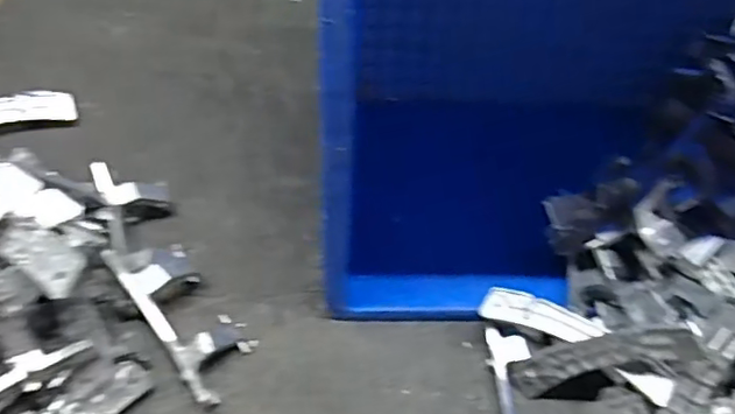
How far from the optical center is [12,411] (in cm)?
50.7

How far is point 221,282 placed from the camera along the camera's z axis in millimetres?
628

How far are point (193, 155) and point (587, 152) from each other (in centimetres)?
45.0

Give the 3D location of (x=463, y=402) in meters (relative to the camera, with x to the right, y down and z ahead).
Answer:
(0.080, 0.161, 0.561)

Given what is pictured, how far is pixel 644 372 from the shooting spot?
0.515 meters

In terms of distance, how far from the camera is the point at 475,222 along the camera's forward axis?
0.823 metres

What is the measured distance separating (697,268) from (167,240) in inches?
19.13

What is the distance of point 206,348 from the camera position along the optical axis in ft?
1.805

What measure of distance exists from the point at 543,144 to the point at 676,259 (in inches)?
10.18

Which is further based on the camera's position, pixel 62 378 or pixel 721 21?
pixel 721 21

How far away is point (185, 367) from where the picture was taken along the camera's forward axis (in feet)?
1.780

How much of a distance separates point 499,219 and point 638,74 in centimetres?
23.9

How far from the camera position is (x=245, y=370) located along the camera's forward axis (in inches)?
22.55

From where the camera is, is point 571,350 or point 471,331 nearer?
point 571,350

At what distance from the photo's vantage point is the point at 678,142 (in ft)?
1.998

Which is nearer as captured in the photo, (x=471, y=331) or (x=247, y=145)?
(x=471, y=331)

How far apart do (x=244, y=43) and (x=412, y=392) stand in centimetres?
50.1

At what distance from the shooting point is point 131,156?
71.5cm

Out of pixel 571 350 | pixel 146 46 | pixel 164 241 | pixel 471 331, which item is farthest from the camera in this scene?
pixel 146 46

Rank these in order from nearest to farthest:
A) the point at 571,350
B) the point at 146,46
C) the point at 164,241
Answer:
the point at 571,350, the point at 164,241, the point at 146,46

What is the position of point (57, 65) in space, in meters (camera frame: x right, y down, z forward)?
(-0.357, -0.165, 0.789)

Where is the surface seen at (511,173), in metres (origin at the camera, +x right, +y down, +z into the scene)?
(0.179, -0.042, 0.807)

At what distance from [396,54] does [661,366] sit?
42.5 cm
